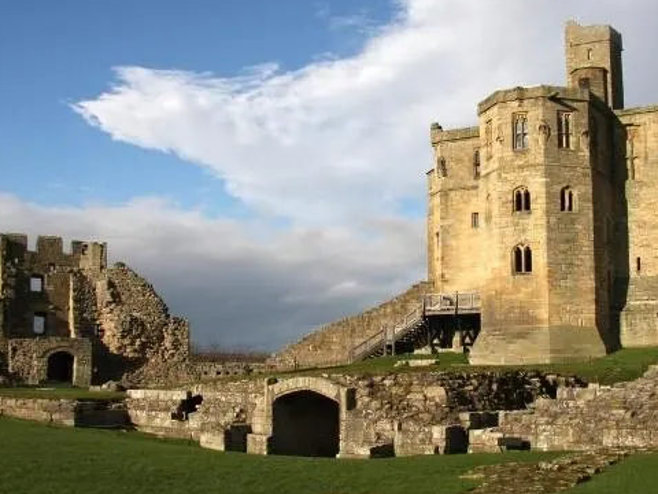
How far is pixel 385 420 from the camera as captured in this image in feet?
83.7

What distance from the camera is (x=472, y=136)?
2084 inches

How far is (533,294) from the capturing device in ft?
141

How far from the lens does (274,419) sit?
28.8 meters

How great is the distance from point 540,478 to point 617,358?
25.3 m

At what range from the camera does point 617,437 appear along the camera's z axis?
18.5 metres

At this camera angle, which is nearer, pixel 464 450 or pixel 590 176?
pixel 464 450

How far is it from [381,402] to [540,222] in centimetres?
1994

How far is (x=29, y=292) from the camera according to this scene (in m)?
56.7

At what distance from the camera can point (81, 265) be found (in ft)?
191

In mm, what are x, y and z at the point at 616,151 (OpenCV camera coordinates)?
(15326, -5083, 48775)

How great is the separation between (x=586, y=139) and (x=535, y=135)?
105 inches

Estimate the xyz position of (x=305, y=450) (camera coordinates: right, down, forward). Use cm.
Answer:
(-75, 657, 3037)

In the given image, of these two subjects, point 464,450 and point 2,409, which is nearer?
point 464,450

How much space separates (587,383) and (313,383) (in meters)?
9.03

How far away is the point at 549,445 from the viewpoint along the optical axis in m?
19.3

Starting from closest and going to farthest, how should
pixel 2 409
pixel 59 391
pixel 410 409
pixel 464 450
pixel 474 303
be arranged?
pixel 464 450 → pixel 410 409 → pixel 2 409 → pixel 59 391 → pixel 474 303

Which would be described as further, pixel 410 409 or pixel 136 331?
pixel 136 331

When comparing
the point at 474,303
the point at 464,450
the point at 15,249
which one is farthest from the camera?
the point at 15,249

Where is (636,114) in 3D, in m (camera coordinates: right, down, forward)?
(16.54, -7.11, 49.02)

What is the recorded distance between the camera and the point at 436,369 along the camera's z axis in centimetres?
3436

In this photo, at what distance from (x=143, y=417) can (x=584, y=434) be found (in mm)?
16827

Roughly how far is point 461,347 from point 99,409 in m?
22.9
